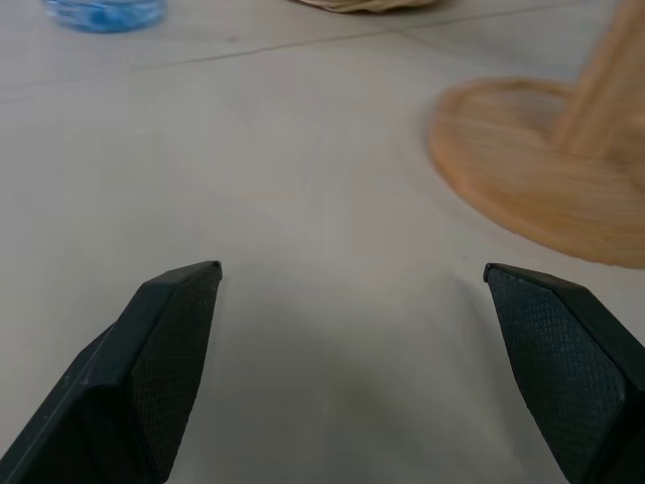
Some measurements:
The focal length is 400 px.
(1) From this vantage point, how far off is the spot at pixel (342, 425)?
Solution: 9.3 centimeters
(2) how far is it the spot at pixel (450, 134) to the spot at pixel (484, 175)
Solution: 2.9 centimeters
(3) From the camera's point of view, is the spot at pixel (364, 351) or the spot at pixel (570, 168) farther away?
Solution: the spot at pixel (570, 168)
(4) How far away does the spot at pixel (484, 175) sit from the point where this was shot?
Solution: 15.9 centimeters
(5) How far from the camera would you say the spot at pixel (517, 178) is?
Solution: 15.8 centimeters
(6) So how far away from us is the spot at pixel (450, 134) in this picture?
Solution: 17.7 centimeters
